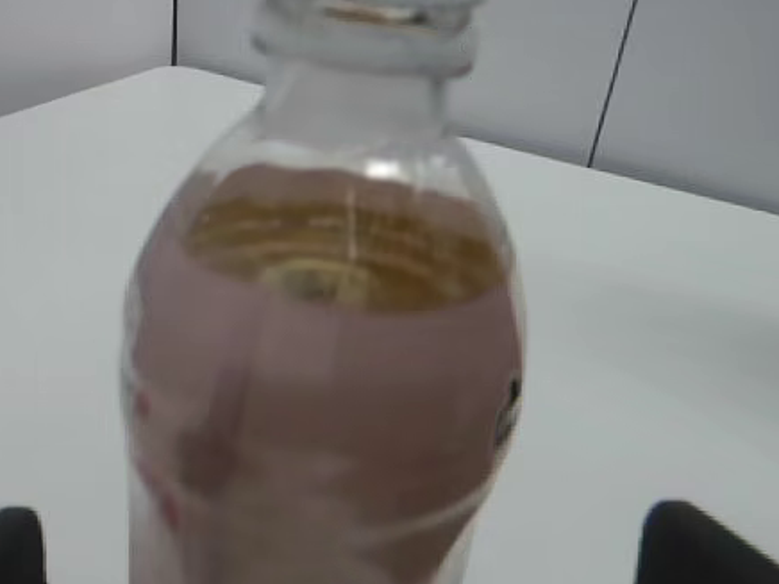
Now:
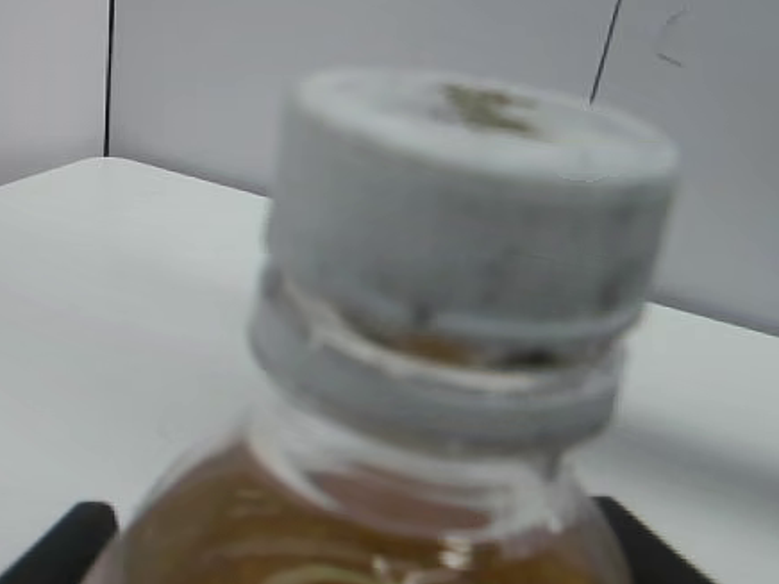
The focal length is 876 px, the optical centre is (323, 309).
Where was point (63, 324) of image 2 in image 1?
[139, 204]
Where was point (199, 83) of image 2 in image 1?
out of view
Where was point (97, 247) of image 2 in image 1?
[166, 142]
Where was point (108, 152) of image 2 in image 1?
[175, 62]
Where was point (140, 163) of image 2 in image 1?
[203, 71]
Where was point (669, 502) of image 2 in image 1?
[674, 353]
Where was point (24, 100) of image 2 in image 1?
[97, 12]
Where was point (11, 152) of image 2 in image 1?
[87, 61]
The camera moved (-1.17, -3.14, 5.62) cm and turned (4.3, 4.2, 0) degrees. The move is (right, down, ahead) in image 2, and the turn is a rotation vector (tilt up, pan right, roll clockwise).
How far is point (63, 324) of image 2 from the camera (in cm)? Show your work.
Same point in image 1: (139, 204)
Lens distortion: small
With the camera's turn undone = (139, 204) rotated by (-4.3, -4.2, 0) degrees = (72, 269)
Shift in y = 269 - 324 = -55 px
Pixels from centre = 269 - 309 = -40 px
Depth = (focal length · move down - pixels from centre · move ahead) / shift = (876 · (-3.14) - (-40) · 5.62) / (-55) = (-2750.64 - (-224.8)) / (-55) = -2525.84 / (-55) = 45.9 cm
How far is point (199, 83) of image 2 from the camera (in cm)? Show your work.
Same point in image 1: out of view, so can't triangulate
Depth ≈ 69.8 cm
